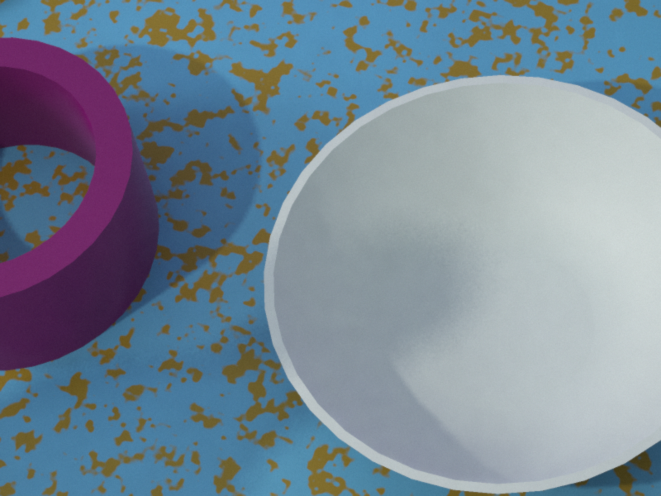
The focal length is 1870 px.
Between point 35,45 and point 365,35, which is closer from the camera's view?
point 35,45

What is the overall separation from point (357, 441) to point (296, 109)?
0.15 meters

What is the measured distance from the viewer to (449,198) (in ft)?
2.03

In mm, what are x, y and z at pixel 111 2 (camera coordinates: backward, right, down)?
(-685, -80, -90)

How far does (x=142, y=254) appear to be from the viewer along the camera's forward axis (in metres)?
0.62

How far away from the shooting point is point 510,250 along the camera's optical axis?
2.014ft

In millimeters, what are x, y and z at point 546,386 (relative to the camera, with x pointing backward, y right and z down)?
(-589, 68, 43)

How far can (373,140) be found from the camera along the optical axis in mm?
604

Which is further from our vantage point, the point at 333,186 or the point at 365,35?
the point at 365,35

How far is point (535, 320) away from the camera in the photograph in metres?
0.60

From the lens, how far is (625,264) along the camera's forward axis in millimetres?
602

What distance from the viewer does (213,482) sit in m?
0.59

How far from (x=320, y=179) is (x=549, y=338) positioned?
0.09m

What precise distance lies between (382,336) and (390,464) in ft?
0.23

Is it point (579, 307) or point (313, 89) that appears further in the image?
point (313, 89)

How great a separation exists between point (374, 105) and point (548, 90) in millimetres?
75

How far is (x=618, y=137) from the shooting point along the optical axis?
0.60 meters
